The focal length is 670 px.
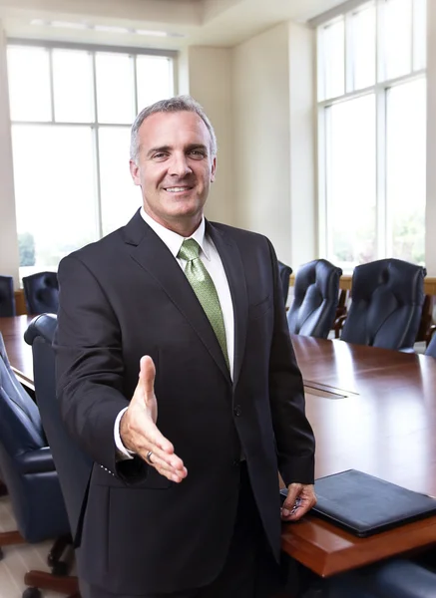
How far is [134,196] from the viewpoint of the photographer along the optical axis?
975cm

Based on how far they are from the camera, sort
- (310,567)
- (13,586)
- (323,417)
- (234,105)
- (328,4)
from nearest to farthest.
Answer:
(310,567), (323,417), (13,586), (328,4), (234,105)

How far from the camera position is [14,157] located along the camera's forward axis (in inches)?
354

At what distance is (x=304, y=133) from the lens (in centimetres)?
866

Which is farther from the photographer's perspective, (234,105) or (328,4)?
(234,105)

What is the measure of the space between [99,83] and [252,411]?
878cm

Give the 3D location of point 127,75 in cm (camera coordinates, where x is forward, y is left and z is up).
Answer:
(948, 128, 316)

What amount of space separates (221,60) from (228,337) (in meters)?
8.88

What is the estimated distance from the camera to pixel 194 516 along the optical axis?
131 cm

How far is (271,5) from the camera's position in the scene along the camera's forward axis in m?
7.78

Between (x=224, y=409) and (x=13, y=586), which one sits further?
(x=13, y=586)

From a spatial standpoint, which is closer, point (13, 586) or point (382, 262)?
point (13, 586)

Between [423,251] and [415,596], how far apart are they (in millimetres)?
6513

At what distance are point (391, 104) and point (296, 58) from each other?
146 cm

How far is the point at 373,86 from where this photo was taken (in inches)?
307

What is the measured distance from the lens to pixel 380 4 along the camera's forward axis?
7.50 metres

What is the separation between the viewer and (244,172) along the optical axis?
952 cm

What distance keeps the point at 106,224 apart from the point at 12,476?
24.4ft

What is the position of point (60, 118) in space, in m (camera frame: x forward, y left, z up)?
(9.18, 2.15, 2.47)

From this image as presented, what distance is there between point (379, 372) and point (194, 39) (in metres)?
7.17

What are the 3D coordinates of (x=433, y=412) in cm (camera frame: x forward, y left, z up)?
(234, -75, -39)

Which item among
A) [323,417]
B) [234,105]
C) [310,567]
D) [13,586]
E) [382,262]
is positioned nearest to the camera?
[310,567]

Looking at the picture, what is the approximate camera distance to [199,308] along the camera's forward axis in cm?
131
